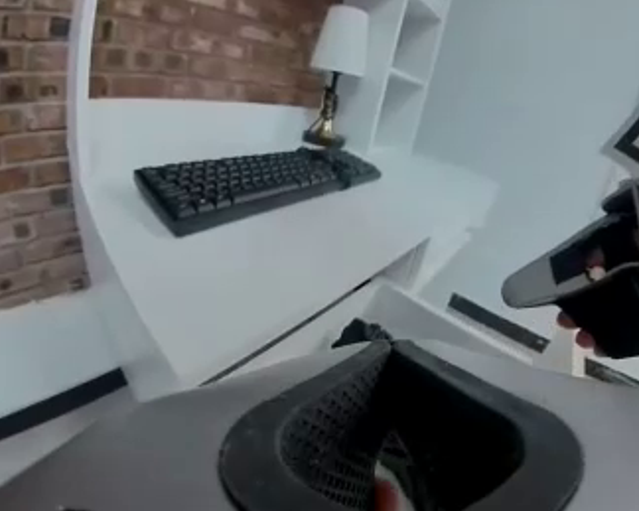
**Question:** What's the distance from my viewpoint to the small lamp @ (334, 68)?
**Answer:** 0.675 meters.

**Question:** Determine the distance from the black keyboard @ (245, 182) to the small lamp @ (334, 68).
**Answer:** 0.480 meters.

**Question:** I need to know: is the black keyboard @ (245, 182) over 0.29 meters from the camera?
**Answer:** Yes.

**Question:** How far from the camera would you say the surface at (407, 131) is?
**Answer:** 1.005 meters.

**Question:** From the camera, how far is the surface at (158, 158)?
**Answer:** 0.481 meters.

**Question:** From where this photo was taken, how far away is the surface at (355, 22)?
**Answer:** 0.627 meters.

